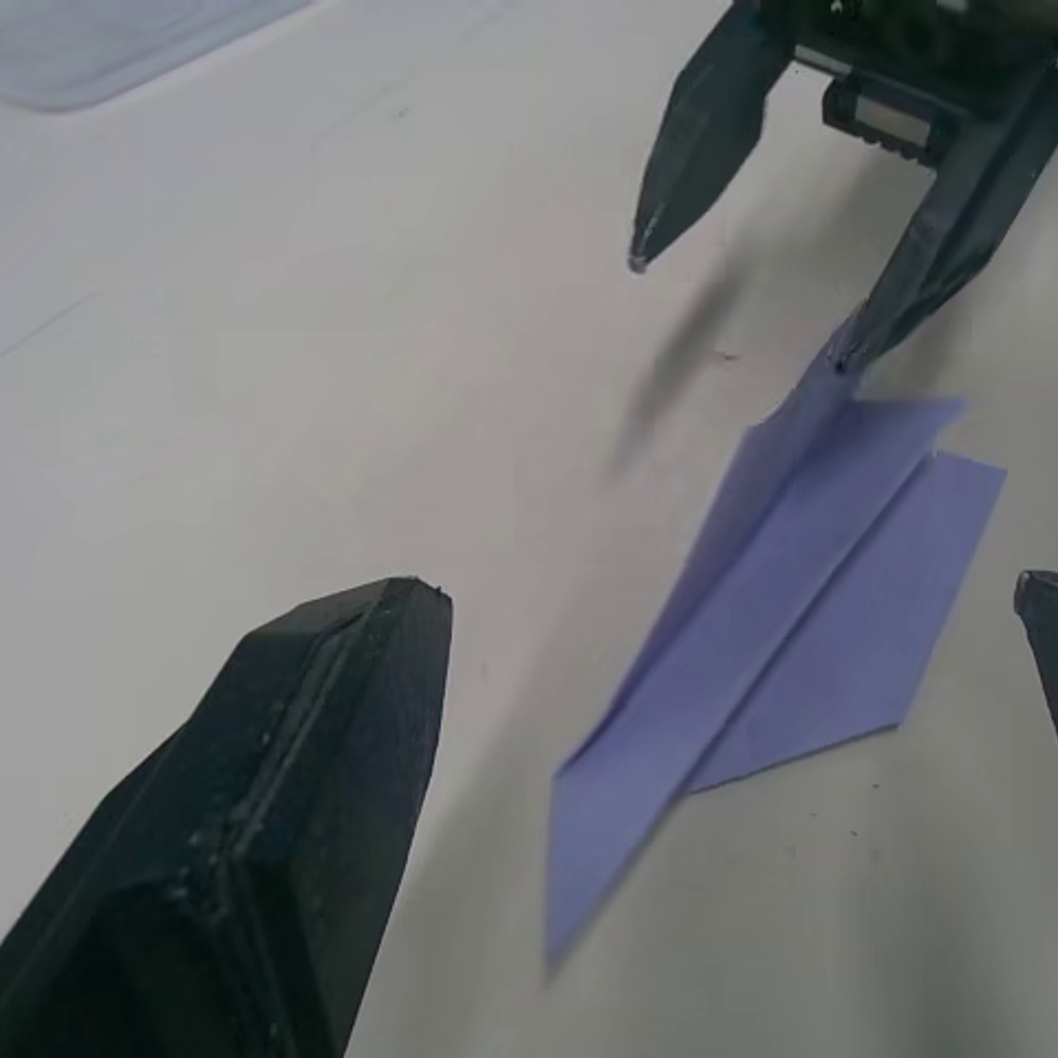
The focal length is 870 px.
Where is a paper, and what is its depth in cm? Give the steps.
Location: (790, 644)
Edge pixels: (656, 623), (859, 735)
Size in the image = sqrt((859 - 656)**2 + (735 - 623)**2) = 232 px
Physical size ~ 4.8 cm
Distance from the camera = focal length * physical size / size in the image = 870 * 4.8 / 232 = 18.0 cm
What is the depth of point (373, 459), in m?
0.224
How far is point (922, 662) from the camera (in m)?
0.176
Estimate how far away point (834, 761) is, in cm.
16.6
